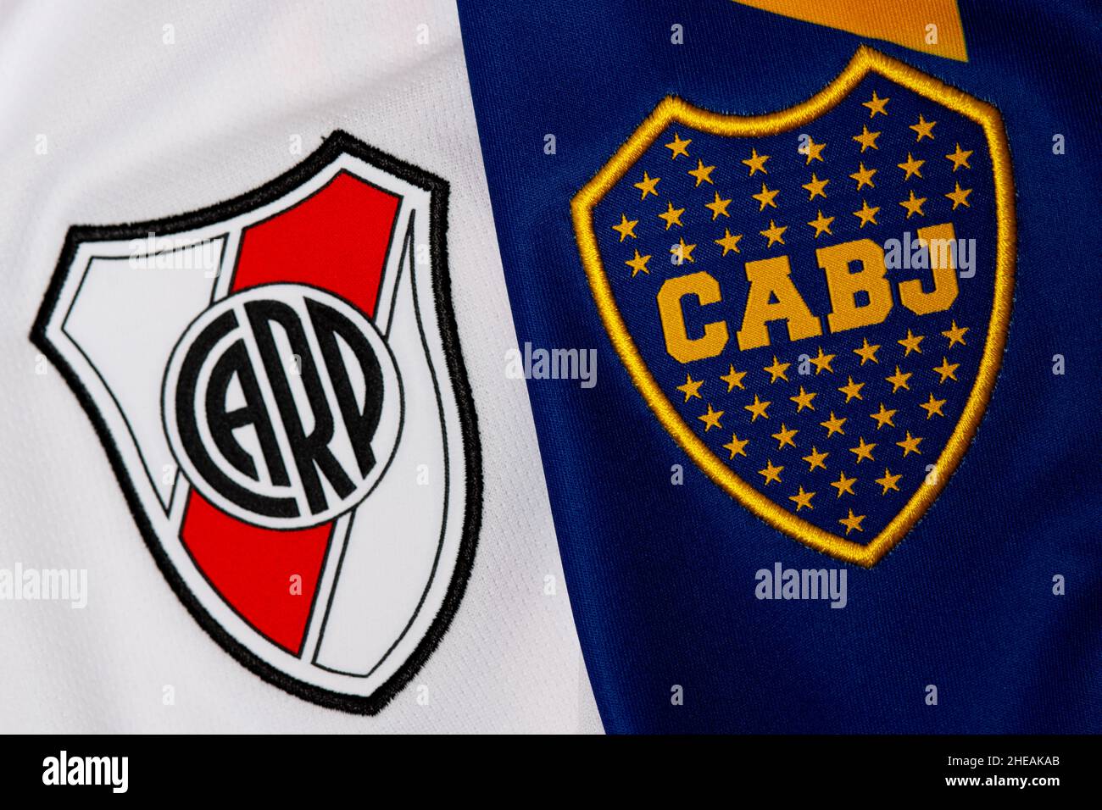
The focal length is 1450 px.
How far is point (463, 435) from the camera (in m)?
0.223
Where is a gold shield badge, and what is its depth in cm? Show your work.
Position in the image: (814, 294)
Opposite edges: (787, 109), (848, 559)
Apparent span = √((848 - 787)² + (559 - 109)²) = 454 px
True span ≈ 6.8 cm
Distance from the camera = focal length × true span / apparent span = 1450 × 6.8 / 454 = 21.7 cm
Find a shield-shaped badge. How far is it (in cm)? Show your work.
Position in the image: (287, 414)
Opposite edges: (230, 202), (371, 710)
Apparent span = √((371 - 230)² + (710 - 202)²) = 527 px
True span ≈ 8.0 cm
Distance from the camera = focal length × true span / apparent span = 1450 × 8.0 / 527 = 22.0 cm
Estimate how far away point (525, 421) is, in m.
0.224
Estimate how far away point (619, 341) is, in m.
0.219
